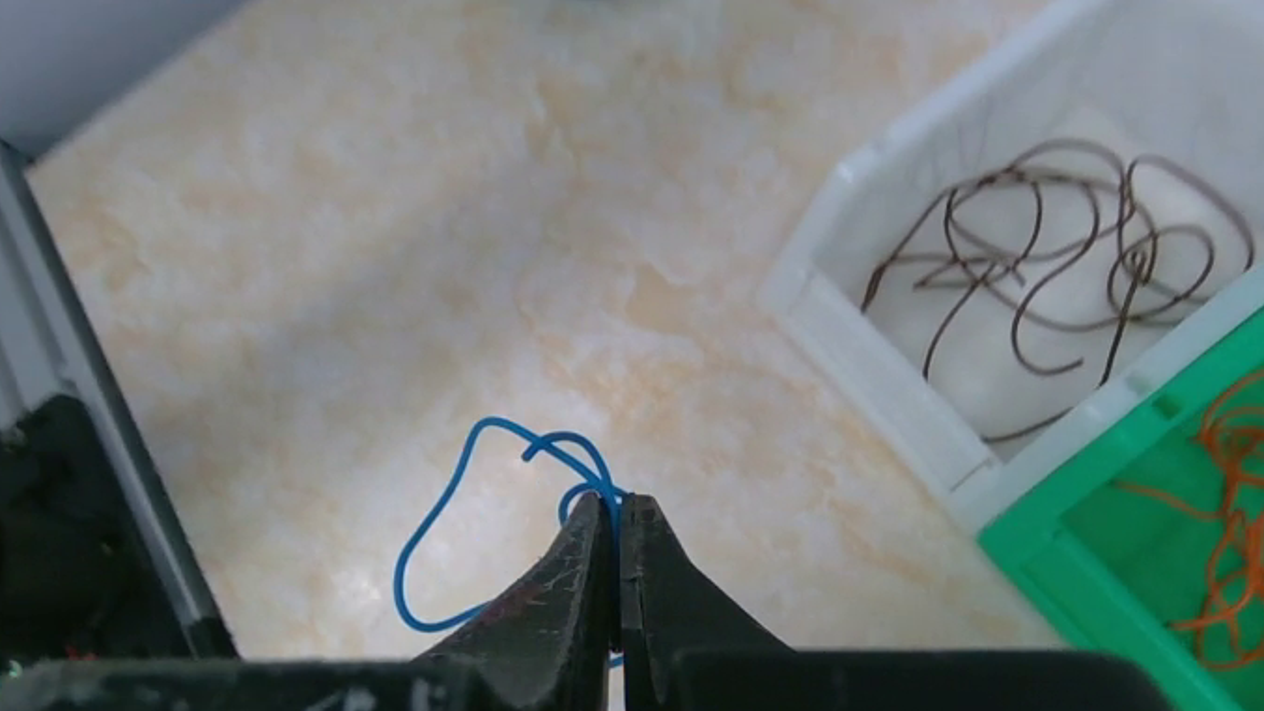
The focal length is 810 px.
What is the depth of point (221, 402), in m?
0.398
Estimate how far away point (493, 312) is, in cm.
37.9
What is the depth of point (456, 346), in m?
0.378
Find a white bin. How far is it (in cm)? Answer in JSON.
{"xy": [1164, 66], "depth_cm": 29.8}
